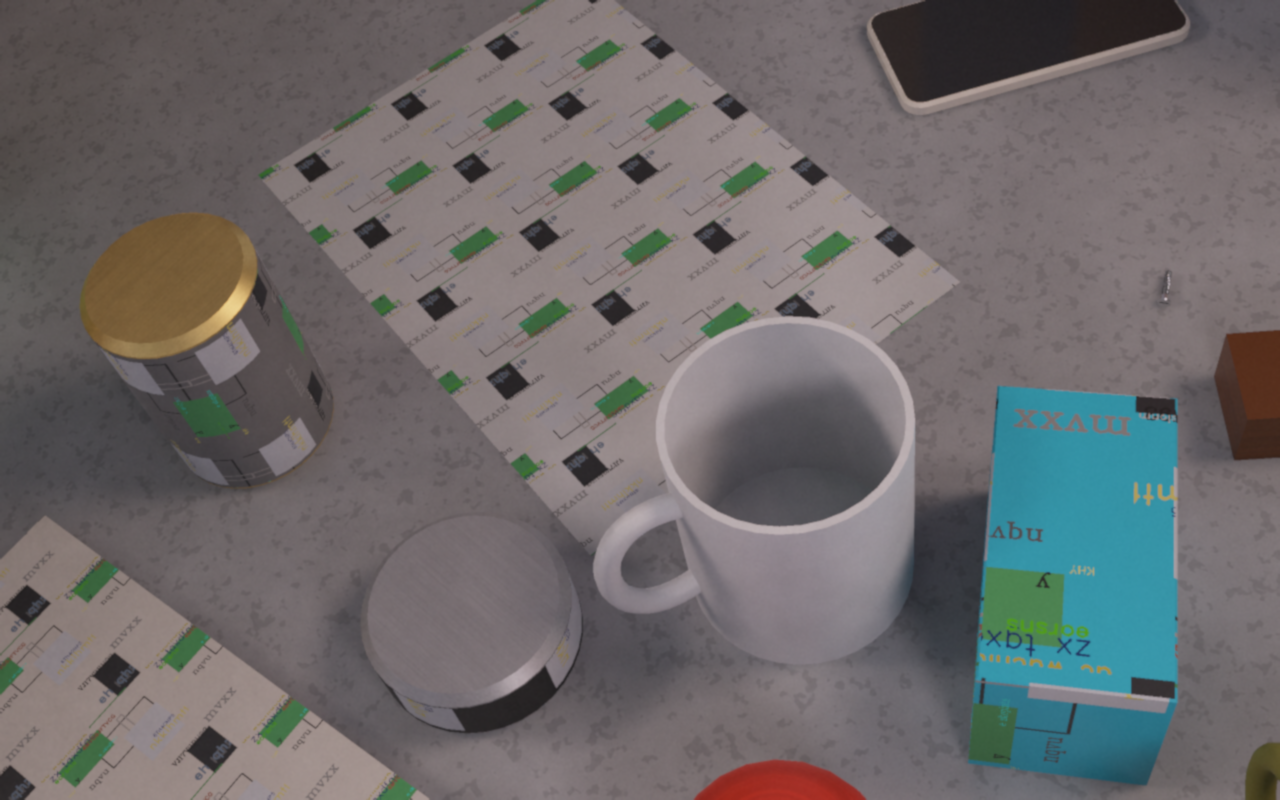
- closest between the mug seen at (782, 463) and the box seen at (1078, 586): The box.
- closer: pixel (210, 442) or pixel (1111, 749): Pixel (1111, 749).
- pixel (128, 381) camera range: 62.9 cm.
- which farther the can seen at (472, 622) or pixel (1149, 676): The can seen at (472, 622).
